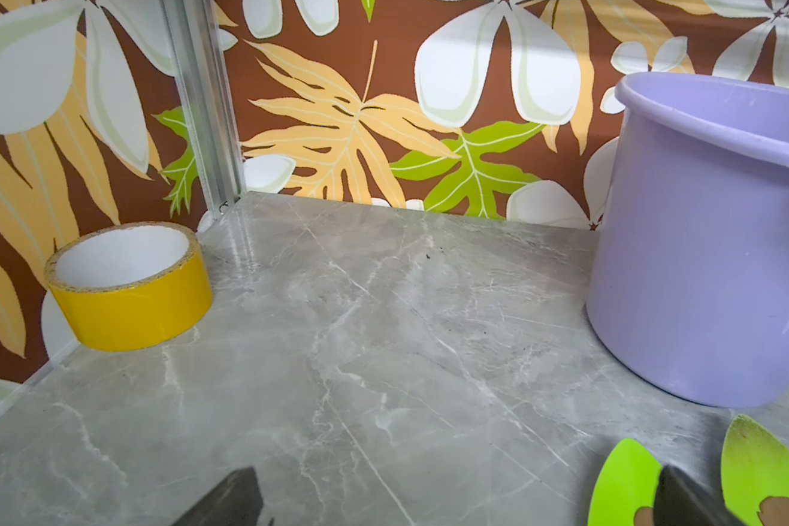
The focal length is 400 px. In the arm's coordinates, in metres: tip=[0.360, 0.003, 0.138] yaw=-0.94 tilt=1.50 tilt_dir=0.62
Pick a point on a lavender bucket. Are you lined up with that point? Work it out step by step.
Lavender bucket: pixel (752, 247)
Where the gripper would land if it went straight down: below the picture
Offset right in the picture ≈ 0.160 m
Offset up in the picture ≈ 0.134 m
Picture right, in the arm's axes = (cos(yaw), sin(yaw)) = (cos(-0.94), sin(-0.94)) = (0.590, -0.808)
Picture up, in the arm's axes = (-sin(yaw), cos(yaw)) = (0.808, 0.590)
Move = offset right * picture right + offset up * picture up = 0.160 * (0.590, -0.808) + 0.134 * (0.808, 0.590) = (0.203, -0.050) m
Target = tip + move = (0.360, 0.003) + (0.203, -0.050) = (0.563, -0.047) m
Distance to move = sqrt(0.203^2 + (-0.050)^2) = 0.209 m
Lined up (within 0.02 m)? 0.209 >= 0.02, so no
